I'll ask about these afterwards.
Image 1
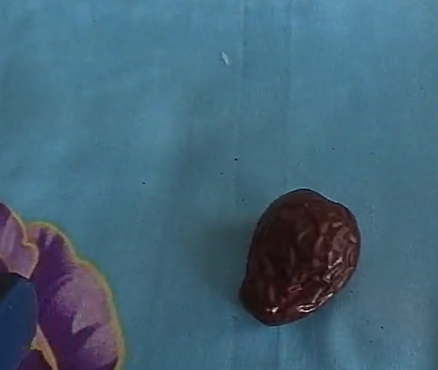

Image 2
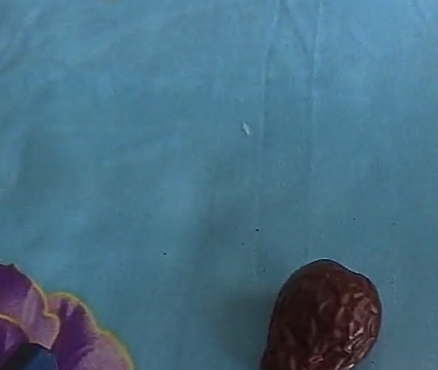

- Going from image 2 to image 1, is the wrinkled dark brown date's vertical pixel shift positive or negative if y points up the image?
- positive
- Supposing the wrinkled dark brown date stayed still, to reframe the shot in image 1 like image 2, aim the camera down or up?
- up
